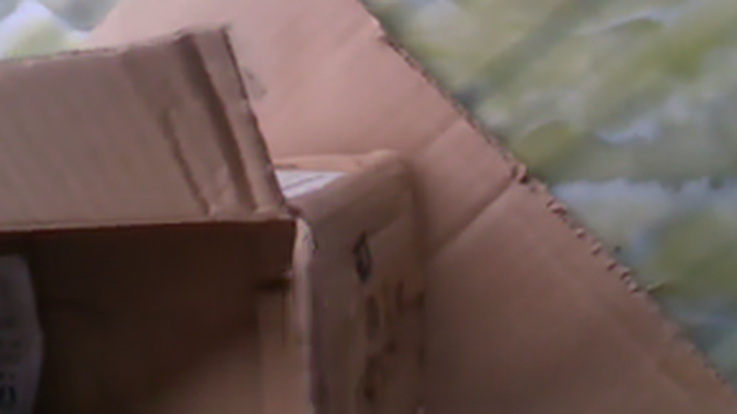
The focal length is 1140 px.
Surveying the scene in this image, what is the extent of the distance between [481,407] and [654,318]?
7.1cm

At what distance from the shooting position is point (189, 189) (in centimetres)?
24.7

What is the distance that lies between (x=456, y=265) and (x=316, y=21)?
0.331ft

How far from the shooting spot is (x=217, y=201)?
0.247 m

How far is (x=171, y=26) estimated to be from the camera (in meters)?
0.423

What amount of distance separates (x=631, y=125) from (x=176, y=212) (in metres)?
0.201

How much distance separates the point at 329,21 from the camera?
1.343ft

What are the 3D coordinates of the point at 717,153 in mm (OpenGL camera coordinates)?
(121, 18, -393)

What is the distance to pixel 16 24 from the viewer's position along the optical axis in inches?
17.68

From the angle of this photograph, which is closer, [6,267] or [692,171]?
[692,171]

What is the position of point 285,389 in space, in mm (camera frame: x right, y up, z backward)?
(-30, -68, -425)

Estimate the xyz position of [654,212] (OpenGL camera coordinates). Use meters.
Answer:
(0.101, -0.002, -0.400)

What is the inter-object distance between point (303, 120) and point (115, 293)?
9.8 centimetres

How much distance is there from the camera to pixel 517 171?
405mm

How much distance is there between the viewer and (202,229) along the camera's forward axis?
16.78 inches

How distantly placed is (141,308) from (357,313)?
0.158 m

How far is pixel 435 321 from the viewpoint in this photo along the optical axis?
1.371 feet

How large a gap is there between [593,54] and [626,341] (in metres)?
0.102

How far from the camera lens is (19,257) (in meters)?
0.439
